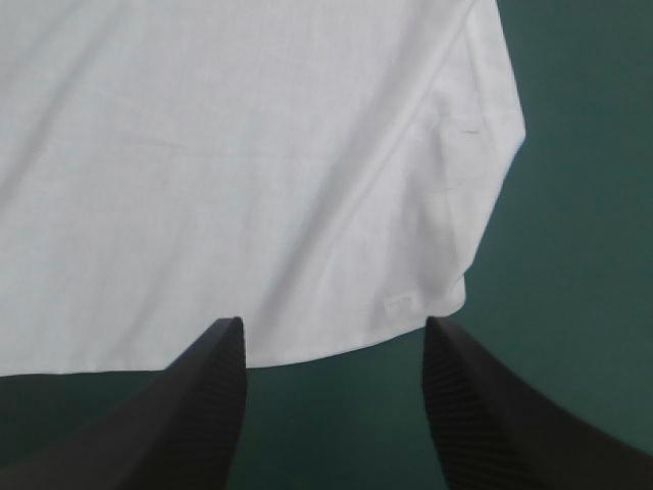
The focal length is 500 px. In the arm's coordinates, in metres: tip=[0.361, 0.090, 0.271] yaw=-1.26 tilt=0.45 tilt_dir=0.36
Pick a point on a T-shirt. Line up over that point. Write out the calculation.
T-shirt: at (287, 165)
Spot straight below the gripper: (332, 300)
Gap right in the picture ~ -0.031 m
Gap up in the picture ~ 0.084 m
Picture right, in the arm's axes = (cos(yaw), sin(yaw)) = (cos(-1.26), sin(-1.26)) = (0.306, -0.952)
Picture up, in the arm's axes = (-sin(yaw), cos(yaw)) = (0.952, 0.306)
Move = gap right * picture right + gap up * picture up = -0.031 * (0.306, -0.952) + 0.084 * (0.952, 0.306) = (0.070, 0.055) m
Goal = tip + move = (0.361, 0.090) + (0.070, 0.055) = (0.431, 0.145) m
Distance to move = sqrt(0.070**2 + 0.055**2) = 0.089 m
Lined up before moving (within 0.02 m)? 0.089 >= 0.02, so no
